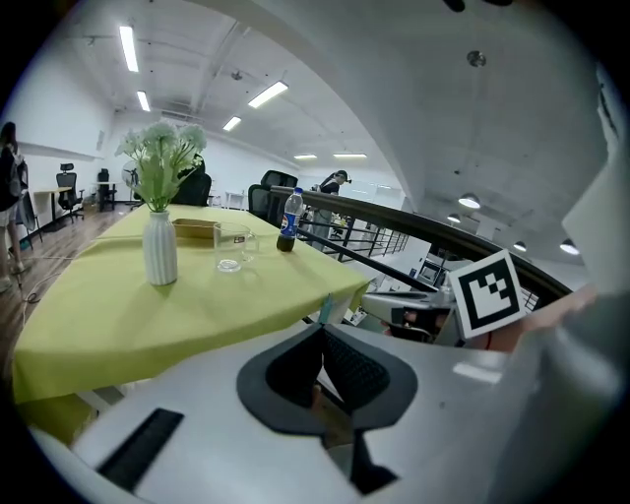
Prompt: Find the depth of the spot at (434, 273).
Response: I'd say 590.3 cm.

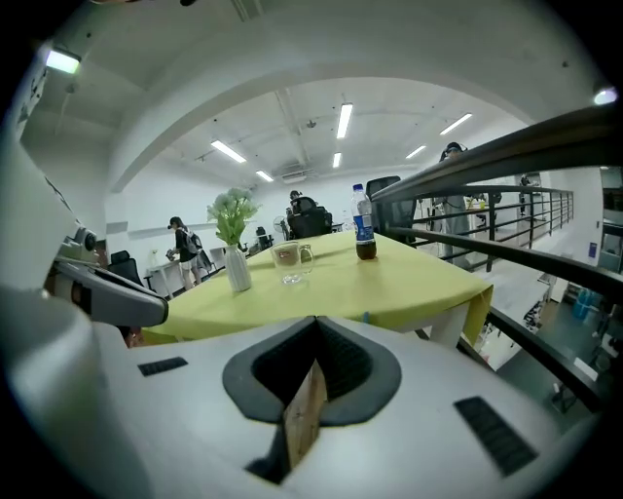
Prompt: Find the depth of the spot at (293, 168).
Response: I'd say 553.7 cm.

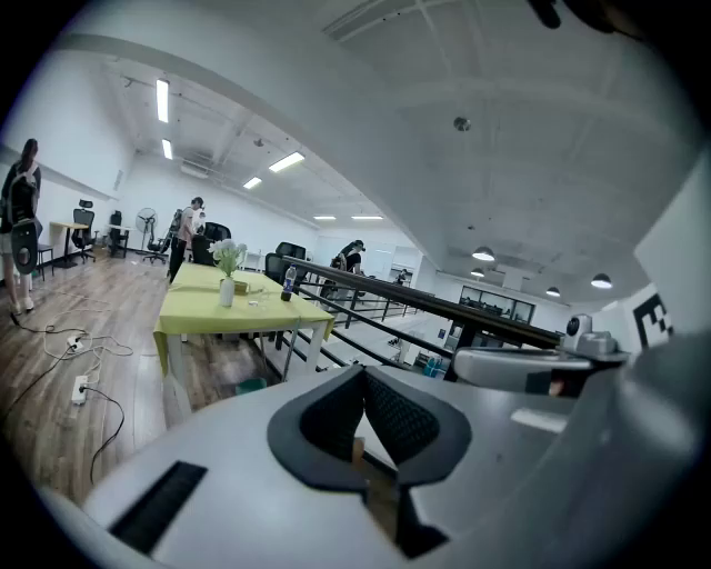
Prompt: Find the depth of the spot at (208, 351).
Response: I'd say 117.3 cm.

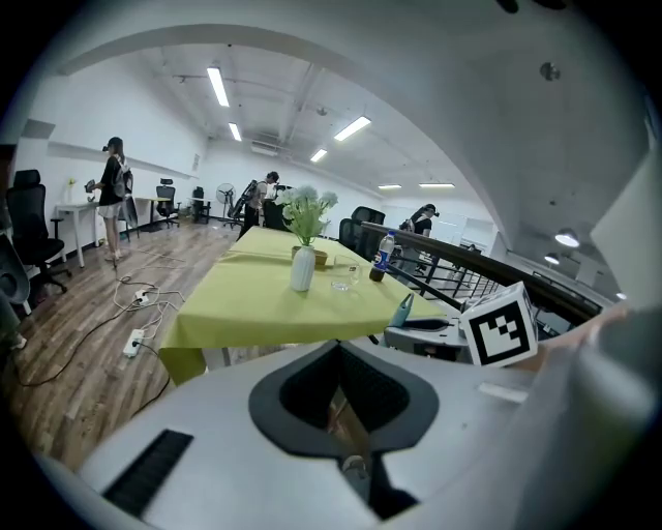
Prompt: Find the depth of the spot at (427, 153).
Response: I'd say 332.0 cm.

